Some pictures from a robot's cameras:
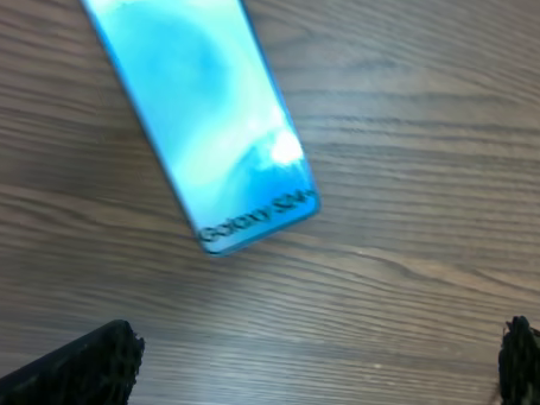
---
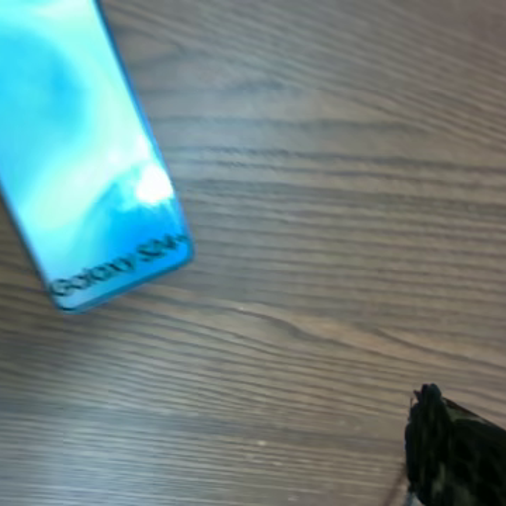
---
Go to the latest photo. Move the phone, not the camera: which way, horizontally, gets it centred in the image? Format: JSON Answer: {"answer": "right"}
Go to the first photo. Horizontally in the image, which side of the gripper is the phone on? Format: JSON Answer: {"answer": "left"}
